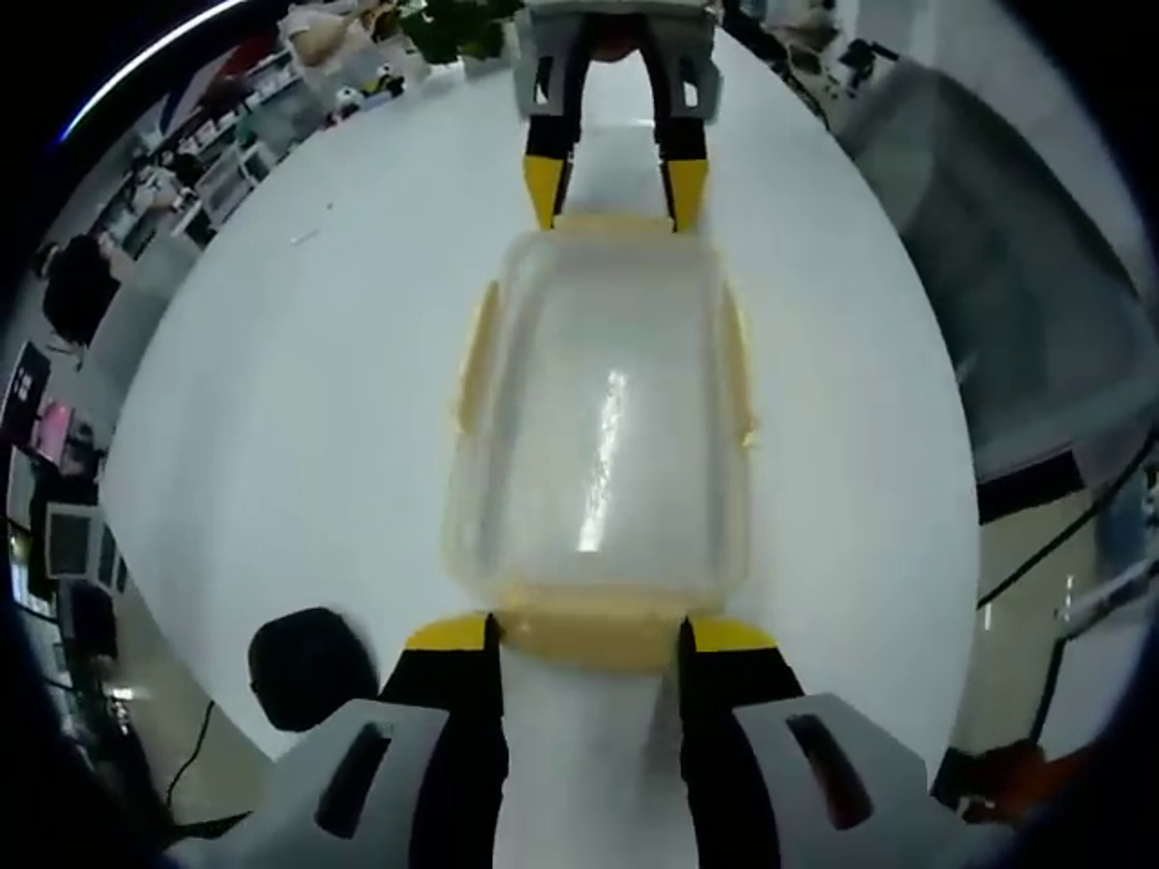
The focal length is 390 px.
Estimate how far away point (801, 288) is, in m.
0.20
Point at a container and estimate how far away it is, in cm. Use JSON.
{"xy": [598, 502], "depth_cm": 16.5}
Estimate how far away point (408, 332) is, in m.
0.22
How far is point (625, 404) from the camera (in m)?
0.18
